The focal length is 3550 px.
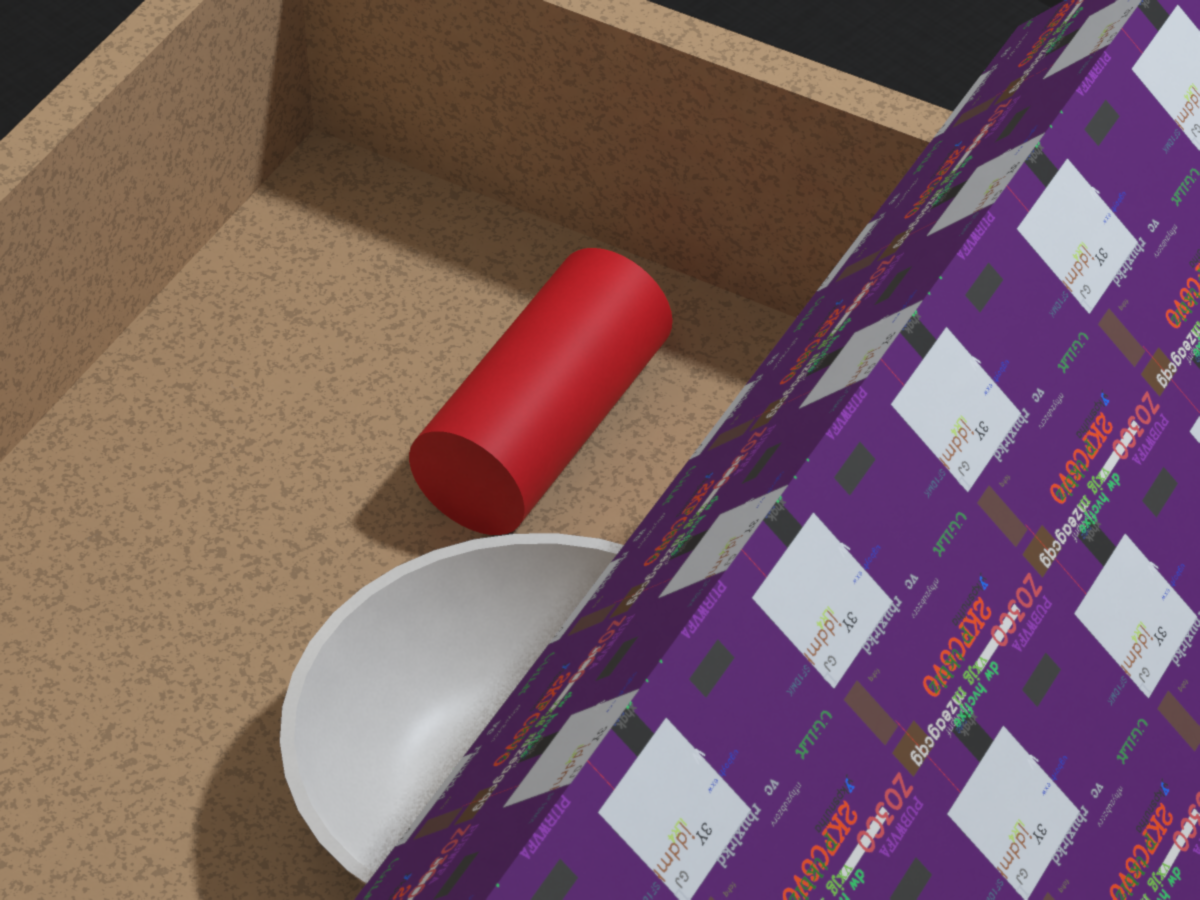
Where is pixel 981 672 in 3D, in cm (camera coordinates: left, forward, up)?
(-6.6, 61.6, -3.9)

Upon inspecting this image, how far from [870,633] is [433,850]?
0.274ft

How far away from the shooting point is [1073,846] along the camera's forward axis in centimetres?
61.7

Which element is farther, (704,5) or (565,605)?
(704,5)

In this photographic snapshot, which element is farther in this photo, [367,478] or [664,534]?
[367,478]

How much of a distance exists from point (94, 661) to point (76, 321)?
9.4 cm

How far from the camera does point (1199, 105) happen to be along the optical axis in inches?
27.18

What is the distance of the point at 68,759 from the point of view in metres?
0.785

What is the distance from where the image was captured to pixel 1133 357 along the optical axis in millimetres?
660

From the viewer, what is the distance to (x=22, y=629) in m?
0.811

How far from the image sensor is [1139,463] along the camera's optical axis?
2.142 ft

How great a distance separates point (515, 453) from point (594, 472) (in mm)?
38

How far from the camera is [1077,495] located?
25.25 inches

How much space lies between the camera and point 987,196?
25.85 inches

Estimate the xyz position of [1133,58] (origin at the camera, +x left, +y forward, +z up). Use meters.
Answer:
(-0.103, 0.683, 0.075)

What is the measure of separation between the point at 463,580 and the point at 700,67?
0.459ft

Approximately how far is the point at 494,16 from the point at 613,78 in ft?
0.111

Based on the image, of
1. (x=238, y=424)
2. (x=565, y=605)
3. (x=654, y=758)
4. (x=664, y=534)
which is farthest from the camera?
(x=238, y=424)

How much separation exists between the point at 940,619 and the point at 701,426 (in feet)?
0.802

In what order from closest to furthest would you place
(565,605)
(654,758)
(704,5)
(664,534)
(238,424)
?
(654,758) < (664,534) < (565,605) < (238,424) < (704,5)

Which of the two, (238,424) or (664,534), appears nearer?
(664,534)

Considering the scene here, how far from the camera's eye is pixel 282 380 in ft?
2.836

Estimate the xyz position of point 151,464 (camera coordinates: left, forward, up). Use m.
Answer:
(0.107, 0.846, -0.003)
